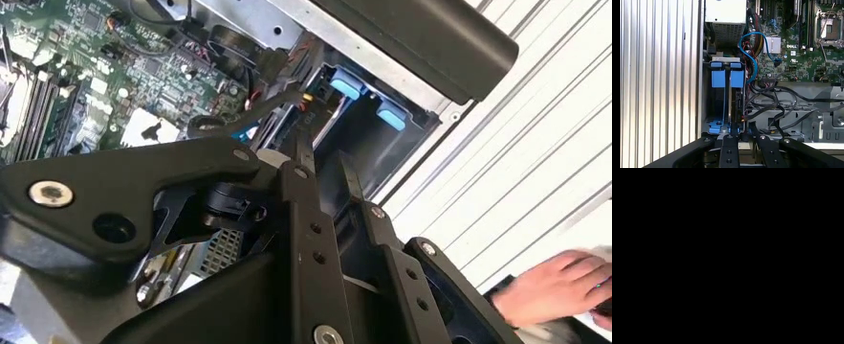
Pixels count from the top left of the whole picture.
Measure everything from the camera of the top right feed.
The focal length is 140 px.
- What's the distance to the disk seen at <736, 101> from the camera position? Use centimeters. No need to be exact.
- 23 cm or so.
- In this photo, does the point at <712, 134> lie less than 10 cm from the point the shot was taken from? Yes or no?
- no
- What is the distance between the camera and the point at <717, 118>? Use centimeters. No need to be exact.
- Estimated at 29 cm.
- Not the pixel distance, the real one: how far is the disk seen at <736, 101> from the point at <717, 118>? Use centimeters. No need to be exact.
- I'd say 9 cm.
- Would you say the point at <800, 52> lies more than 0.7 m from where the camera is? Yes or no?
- no
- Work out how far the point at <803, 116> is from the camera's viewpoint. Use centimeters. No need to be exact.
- The camera is 27 cm from the point at <803, 116>.
